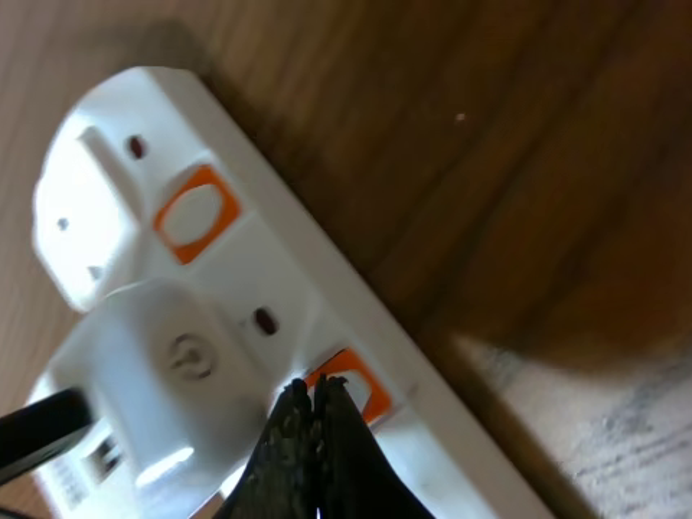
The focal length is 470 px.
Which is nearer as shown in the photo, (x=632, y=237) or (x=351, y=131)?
(x=632, y=237)

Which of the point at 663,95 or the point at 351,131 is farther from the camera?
the point at 351,131

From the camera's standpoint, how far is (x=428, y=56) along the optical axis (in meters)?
0.099

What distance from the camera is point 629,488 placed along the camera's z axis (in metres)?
0.100

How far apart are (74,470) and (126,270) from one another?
1.89 inches

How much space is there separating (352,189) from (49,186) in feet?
0.292

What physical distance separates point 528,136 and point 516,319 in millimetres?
37

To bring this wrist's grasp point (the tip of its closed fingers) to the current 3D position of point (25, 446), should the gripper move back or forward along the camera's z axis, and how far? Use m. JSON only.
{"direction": "back", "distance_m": 0.020}

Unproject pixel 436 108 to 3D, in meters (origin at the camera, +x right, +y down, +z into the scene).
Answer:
(0.019, -0.032, 0.100)

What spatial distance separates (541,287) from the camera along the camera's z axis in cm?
9.9

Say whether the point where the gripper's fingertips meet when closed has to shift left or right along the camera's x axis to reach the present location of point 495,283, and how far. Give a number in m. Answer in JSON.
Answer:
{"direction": "right", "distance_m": 0.041}

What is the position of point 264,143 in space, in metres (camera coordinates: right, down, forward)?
(-0.022, -0.031, 0.123)

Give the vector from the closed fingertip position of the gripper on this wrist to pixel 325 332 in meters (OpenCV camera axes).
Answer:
(0.005, -0.018, 0.008)

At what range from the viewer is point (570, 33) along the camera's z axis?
0.087m

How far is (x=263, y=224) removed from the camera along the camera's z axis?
105 mm

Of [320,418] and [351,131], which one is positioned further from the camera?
[351,131]

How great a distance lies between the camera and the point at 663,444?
9.5cm

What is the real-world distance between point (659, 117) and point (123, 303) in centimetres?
10.0

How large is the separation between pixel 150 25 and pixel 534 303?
12.9cm

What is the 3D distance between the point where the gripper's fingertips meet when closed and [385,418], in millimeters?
19

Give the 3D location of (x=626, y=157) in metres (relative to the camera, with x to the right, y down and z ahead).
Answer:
(0.049, -0.018, 0.087)

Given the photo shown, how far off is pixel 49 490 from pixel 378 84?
0.121 m

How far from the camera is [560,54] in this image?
0.288 feet

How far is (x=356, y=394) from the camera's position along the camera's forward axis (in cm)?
10.1

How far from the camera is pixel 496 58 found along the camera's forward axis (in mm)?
93
